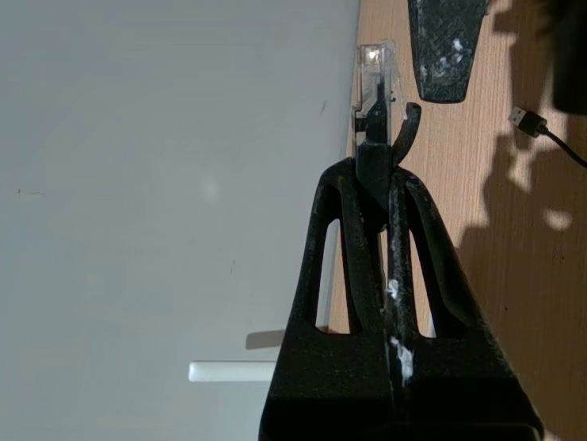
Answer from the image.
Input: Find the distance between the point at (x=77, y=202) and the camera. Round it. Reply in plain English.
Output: It's roughly 0.37 meters from the lens.
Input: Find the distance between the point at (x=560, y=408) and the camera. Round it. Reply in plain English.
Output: It's roughly 0.34 meters from the lens.
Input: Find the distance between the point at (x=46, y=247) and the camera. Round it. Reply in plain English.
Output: It's roughly 0.36 meters from the lens.
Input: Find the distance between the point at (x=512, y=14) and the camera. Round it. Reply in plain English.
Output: It's roughly 0.38 meters from the lens.
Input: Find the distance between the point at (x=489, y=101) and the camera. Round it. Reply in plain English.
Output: It's roughly 0.39 meters from the lens.
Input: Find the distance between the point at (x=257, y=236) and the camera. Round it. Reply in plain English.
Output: It's roughly 0.46 meters from the lens.
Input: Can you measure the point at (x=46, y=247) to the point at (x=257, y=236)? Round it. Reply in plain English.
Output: roughly 0.17 meters
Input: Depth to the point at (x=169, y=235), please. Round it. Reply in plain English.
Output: The depth is 0.41 meters.
